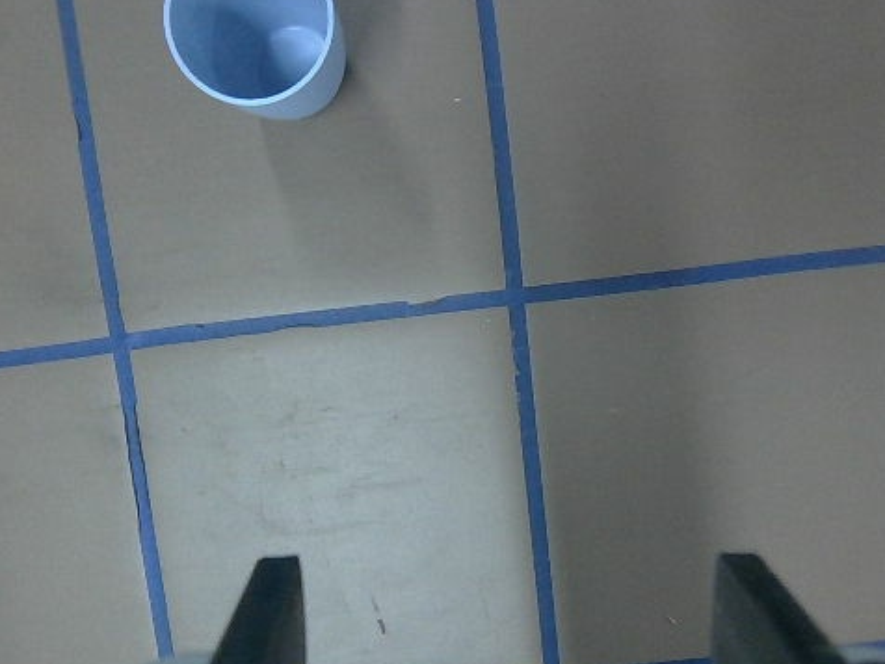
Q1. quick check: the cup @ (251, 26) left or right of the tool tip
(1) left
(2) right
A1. 1

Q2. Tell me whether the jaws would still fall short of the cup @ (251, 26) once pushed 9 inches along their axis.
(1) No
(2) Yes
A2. 2

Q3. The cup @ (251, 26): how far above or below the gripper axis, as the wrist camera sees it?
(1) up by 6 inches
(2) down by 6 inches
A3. 1

